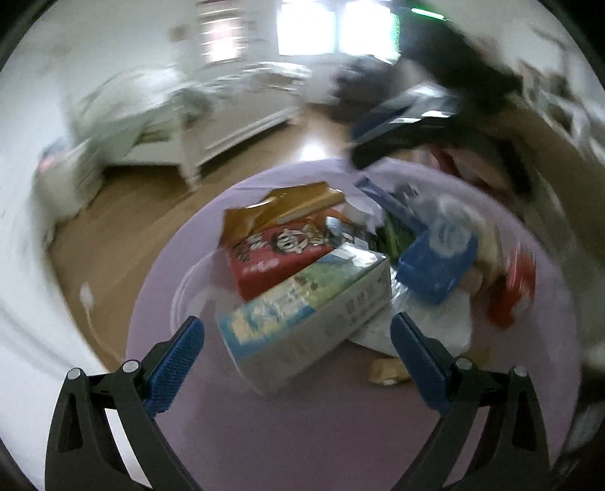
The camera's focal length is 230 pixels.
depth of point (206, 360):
16.6 centimetres
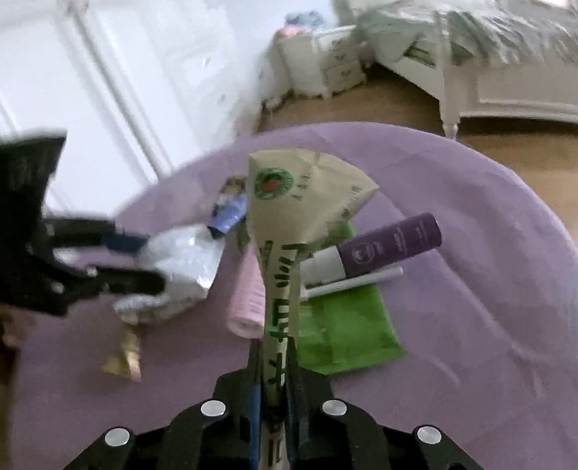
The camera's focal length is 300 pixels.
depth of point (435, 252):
22.3 centimetres
